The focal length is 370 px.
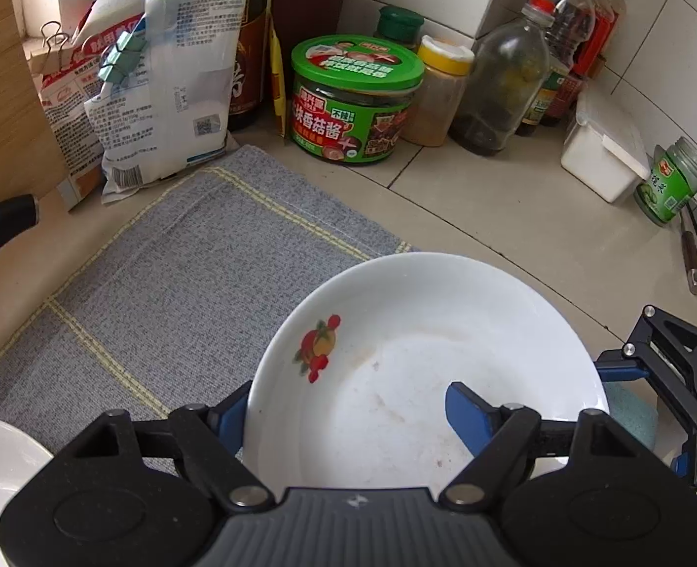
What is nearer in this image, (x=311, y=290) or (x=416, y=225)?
(x=311, y=290)

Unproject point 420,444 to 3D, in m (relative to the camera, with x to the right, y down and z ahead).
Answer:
(0.032, 0.073, 0.153)

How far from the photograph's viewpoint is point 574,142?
344 millimetres

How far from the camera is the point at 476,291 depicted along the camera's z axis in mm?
178

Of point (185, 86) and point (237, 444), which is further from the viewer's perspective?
point (185, 86)

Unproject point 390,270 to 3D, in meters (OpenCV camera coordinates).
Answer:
(0.019, -0.006, 0.167)

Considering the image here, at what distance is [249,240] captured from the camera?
0.227m

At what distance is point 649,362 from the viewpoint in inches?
5.61

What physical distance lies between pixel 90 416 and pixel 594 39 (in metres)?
0.595

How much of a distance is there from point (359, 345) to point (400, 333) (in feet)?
0.072

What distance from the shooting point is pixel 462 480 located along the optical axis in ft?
0.205

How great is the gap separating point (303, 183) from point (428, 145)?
140mm

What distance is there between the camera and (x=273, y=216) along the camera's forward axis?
0.240 metres

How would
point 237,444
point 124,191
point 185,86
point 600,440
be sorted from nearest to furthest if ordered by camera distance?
point 600,440
point 237,444
point 185,86
point 124,191

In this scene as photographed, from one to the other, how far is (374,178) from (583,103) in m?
0.301

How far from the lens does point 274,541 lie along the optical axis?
0.047 m

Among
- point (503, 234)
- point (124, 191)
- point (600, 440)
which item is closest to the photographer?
point (600, 440)

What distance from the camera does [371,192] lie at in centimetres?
27.4

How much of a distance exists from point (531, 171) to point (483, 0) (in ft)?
0.615

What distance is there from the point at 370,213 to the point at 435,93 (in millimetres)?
129

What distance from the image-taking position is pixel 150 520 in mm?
47

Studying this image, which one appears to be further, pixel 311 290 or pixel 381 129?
pixel 381 129

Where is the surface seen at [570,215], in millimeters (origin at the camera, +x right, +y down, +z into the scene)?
(226, -72, 322)
